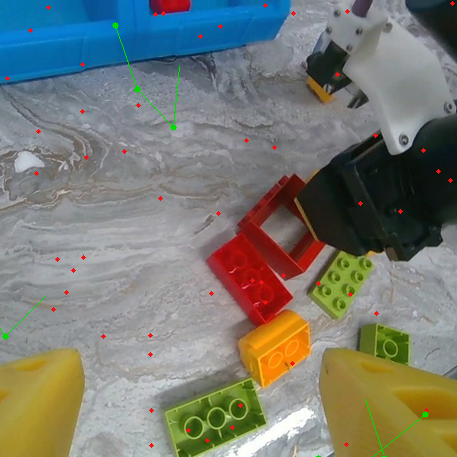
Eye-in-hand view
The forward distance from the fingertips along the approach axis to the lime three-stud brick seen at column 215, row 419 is 98 millimeters.
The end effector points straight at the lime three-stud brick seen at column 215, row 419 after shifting 10 millimeters right and 146 millimeters down.
